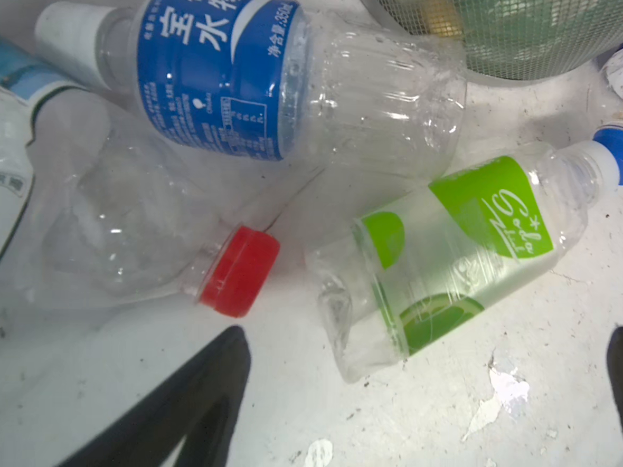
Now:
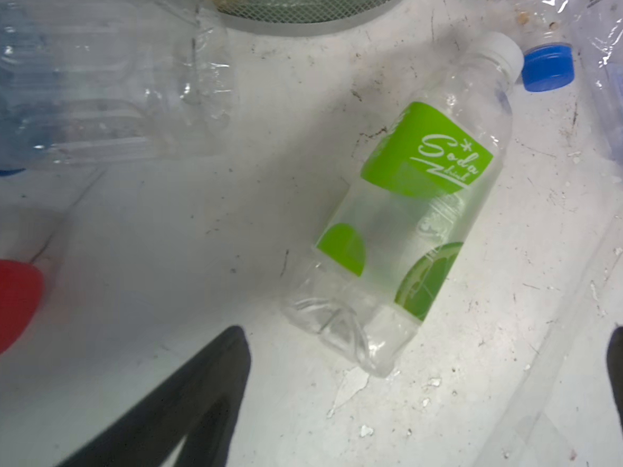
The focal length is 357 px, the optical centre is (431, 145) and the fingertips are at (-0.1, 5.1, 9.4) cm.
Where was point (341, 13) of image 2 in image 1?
[522, 74]
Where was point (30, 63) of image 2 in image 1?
[351, 82]
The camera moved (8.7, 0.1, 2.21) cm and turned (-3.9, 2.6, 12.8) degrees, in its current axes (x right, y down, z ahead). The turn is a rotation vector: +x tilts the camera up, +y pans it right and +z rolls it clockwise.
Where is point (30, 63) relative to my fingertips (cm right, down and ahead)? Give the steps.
Match in image 1: (351, 82)
Lens distortion: small
Corrected for the turn = (351, 82) rotated by (3.9, -2.6, -12.8) degrees = (318, 78)
Disparity in x = 318 - 30 = 288 px
Pixels from centre = 318 - 431 = -113 px
Depth = (focal length · move right - pixels from centre · move ahead) / disparity = (357 · 8.7 - (-113) · 2.21) / 288 = (3105.9 - (-249.73)) / 288 = 3355.63 / 288 = 11.7 cm
Right of the camera ≈ -13.2 cm
Down from the camera ≈ -2.5 cm
Offset = (right, down, depth) - fingertips = (-13.2, -2.5, 11.7) - (-0.1, 5.1, 9.4) = (-13.1, -7.6, 2.3) cm
If I closed now, would that point be between the fingertips? no
